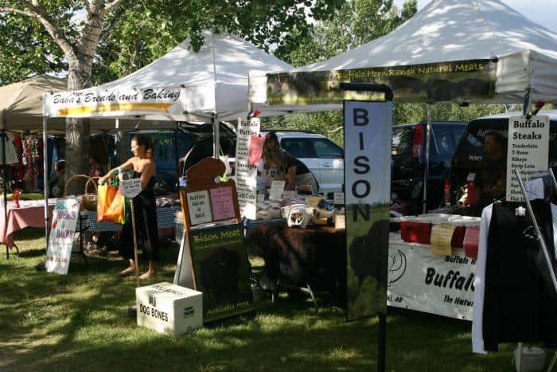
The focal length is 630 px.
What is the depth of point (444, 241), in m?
5.504
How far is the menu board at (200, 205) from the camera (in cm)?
593.0
